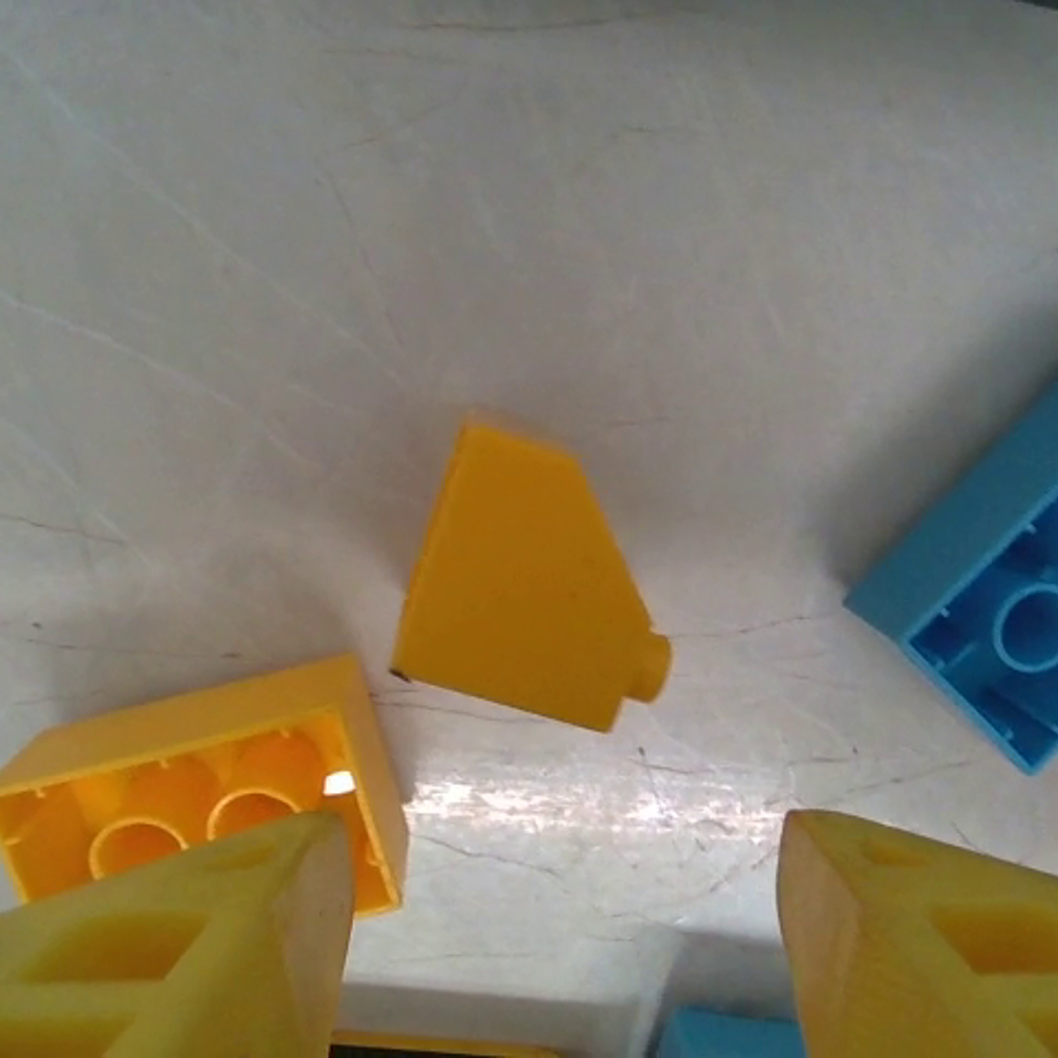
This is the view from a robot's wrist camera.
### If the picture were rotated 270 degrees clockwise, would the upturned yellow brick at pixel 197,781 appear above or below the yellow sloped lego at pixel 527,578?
Below

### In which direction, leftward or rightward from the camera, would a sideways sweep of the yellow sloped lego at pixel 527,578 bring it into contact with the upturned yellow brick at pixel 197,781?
Leftward

